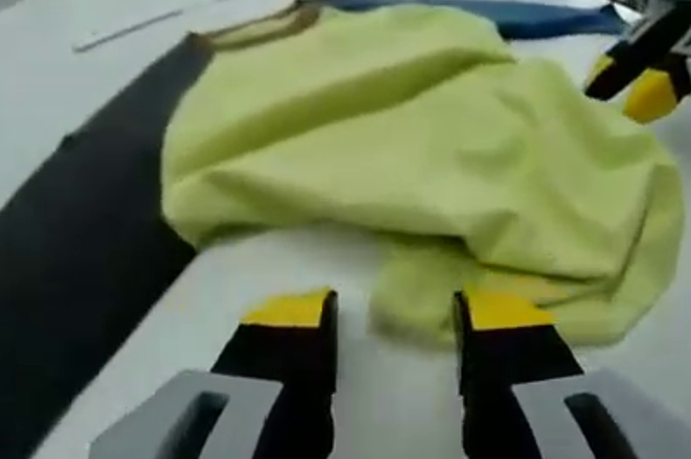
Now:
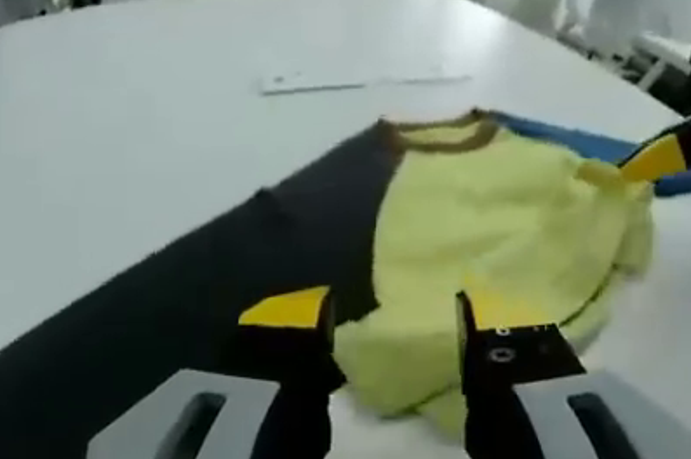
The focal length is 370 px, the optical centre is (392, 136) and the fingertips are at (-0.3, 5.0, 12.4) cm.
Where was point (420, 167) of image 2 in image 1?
[228, 63]
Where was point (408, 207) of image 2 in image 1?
[210, 100]
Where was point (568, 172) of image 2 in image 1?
[400, 28]
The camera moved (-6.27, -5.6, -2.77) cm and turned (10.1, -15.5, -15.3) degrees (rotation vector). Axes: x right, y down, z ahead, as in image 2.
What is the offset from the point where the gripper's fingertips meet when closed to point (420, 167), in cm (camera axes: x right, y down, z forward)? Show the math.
Match in image 1: (228, 63)
Lens distortion: too large to triangulate
Estimated depth: about 31.4 cm
Right of the camera = (x - centre x) * depth / focal length = (420 - 392) * 31.4 / 370 = 2.4 cm
Down from the camera = (y - centre y) * depth / focal length = (167 - 136) * 31.4 / 370 = 2.6 cm
From the fingertips = (right, down, depth) - fingertips = (2.4, 2.6, 31.4) - (-0.3, 5.0, 12.4) = (2.7, -2.4, 19.0) cm
Between the fingers? no
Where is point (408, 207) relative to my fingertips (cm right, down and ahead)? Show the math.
Match in image 1: (210, 100)
Lens distortion: too large to triangulate
Estimated depth: about 26.8 cm
Right of the camera = (x - centre x) * depth / focal length = (408 - 392) * 26.8 / 370 = 1.2 cm
Down from the camera = (y - centre y) * depth / focal length = (207 - 136) * 26.8 / 370 = 5.1 cm
From the fingertips = (right, down, depth) - fingertips = (1.2, 5.1, 26.8) - (-0.3, 5.0, 12.4) = (1.5, 0.1, 14.4) cm
Between the fingers? no
